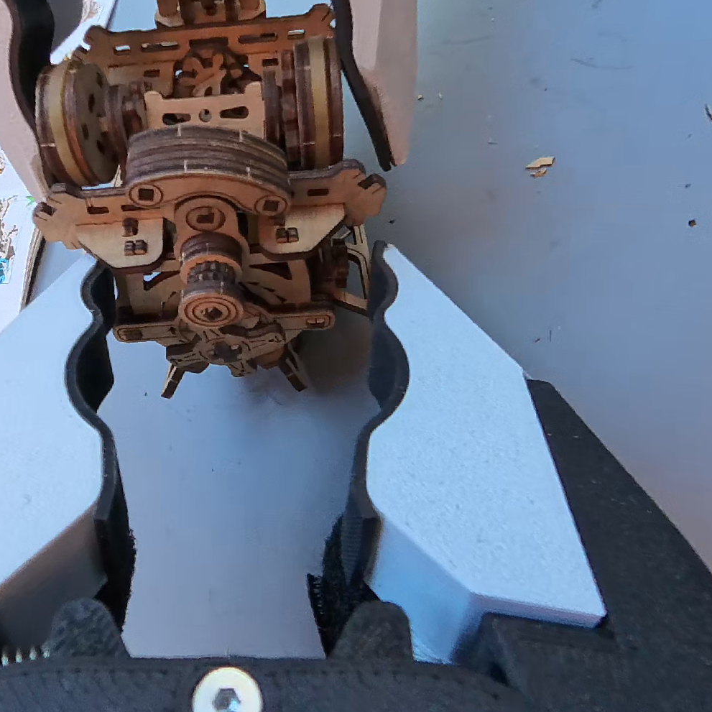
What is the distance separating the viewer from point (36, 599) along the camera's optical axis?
0.206 ft

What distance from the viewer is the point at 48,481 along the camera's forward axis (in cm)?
7.1

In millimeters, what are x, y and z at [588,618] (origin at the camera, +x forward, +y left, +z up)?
(69, -23, -26)

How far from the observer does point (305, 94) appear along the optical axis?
0.110 metres

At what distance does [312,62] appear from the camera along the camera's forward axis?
10.9 centimetres

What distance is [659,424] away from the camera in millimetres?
143

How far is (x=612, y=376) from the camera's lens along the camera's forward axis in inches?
5.82

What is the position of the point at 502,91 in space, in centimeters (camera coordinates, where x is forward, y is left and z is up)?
(17.2, -4.0, 7.8)

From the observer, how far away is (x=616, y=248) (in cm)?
15.3

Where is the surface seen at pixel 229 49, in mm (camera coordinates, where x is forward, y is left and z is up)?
(142, 34, 81)

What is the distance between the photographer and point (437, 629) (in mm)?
73

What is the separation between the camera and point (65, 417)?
7.9cm
